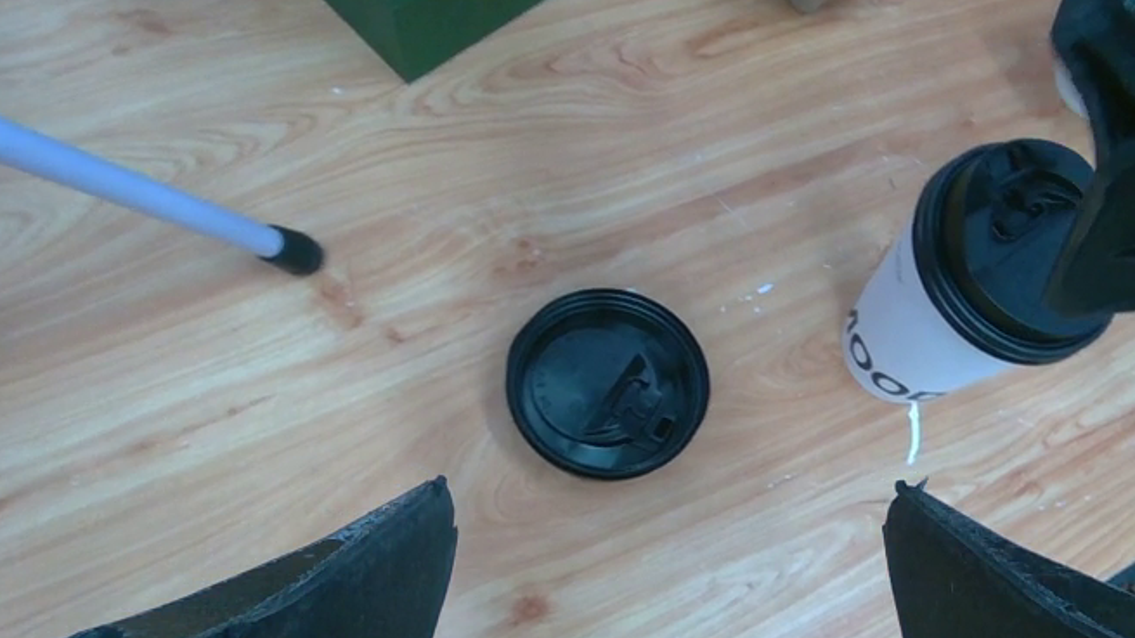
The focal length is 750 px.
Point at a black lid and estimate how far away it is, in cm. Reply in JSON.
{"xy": [605, 368], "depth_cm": 35.2}
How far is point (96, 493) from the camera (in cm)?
31.2
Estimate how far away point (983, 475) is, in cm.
38.5
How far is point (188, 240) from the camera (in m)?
0.35
